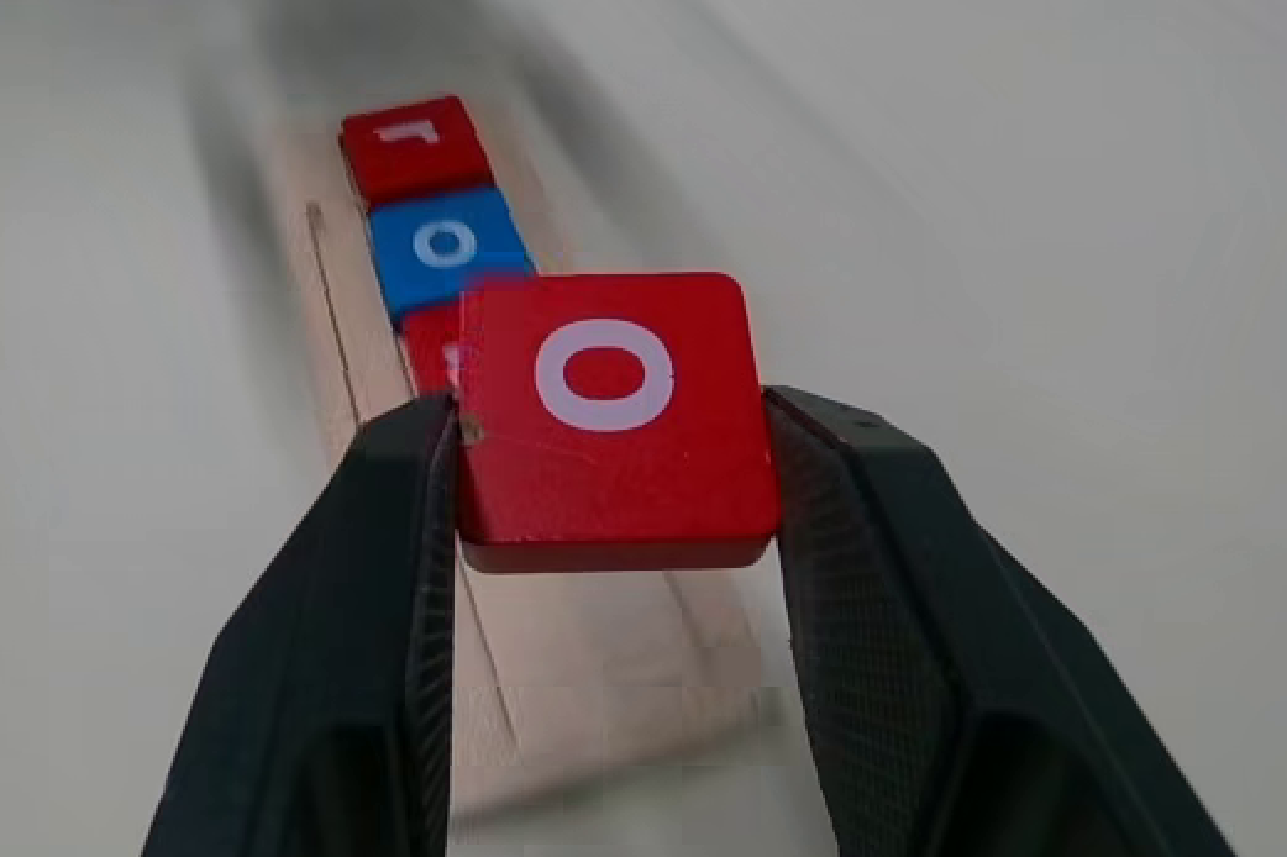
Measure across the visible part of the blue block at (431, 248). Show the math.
Physical span ~ 3.1 cm
Edges: (378, 269), (509, 219)
Span in pixels = sqrt((509 - 378)**2 + (269 - 219)**2) = 140 px
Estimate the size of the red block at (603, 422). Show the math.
Physical span ~ 2.9 cm
Edges: (466, 425), (765, 420)
Span in pixels = sqrt((765 - 466)**2 + (425 - 420)**2) = 299 px
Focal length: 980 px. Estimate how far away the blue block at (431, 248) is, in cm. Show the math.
Depth = focal length * physical span / span in pixels = 980 * 3.1 / 140 = 21.7 cm
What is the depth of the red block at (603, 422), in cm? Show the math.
Depth = focal length * physical span / span in pixels = 980 * 2.9 / 299 = 9.5 cm
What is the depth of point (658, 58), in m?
0.274
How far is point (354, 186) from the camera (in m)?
0.230
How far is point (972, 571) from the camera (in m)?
0.067
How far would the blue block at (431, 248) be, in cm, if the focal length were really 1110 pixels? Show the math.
Depth = focal length * physical span / span in pixels = 1110 * 3.1 / 140 = 24.6 cm
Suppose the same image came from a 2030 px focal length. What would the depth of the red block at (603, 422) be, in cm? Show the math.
Depth = focal length * physical span / span in pixels = 2030 * 2.9 / 299 = 19.7 cm
